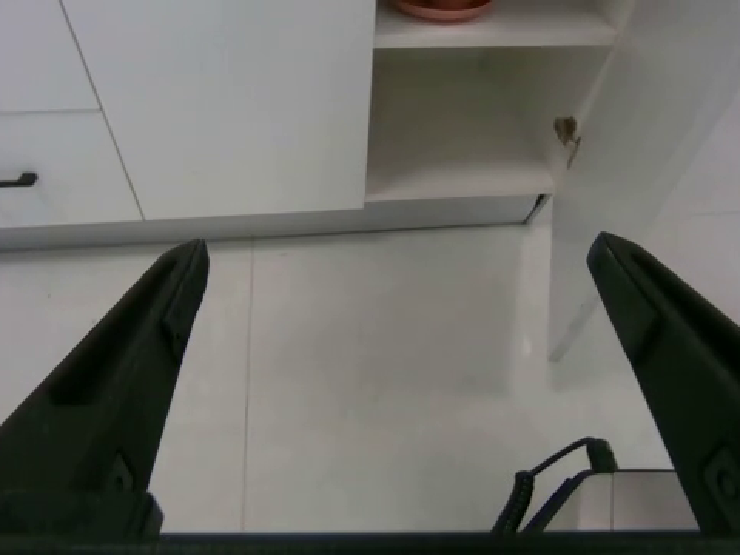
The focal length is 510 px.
the point at column 182, row 506 z distance from camera ... 678 mm
the point at column 187, row 418 z distance from camera ... 761 mm
the point at column 446, row 483 z distance from camera ... 718 mm
the point at column 595, row 393 z distance from camera ... 826 mm
